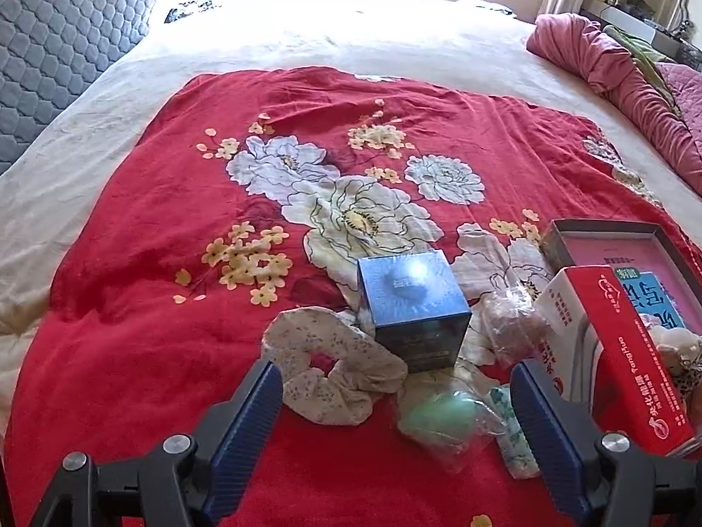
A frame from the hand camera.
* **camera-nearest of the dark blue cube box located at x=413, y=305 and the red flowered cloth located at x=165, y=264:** dark blue cube box
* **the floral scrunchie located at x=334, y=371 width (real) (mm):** 100
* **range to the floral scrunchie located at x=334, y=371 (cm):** 27.9
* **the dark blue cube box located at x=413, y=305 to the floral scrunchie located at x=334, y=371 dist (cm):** 7.7
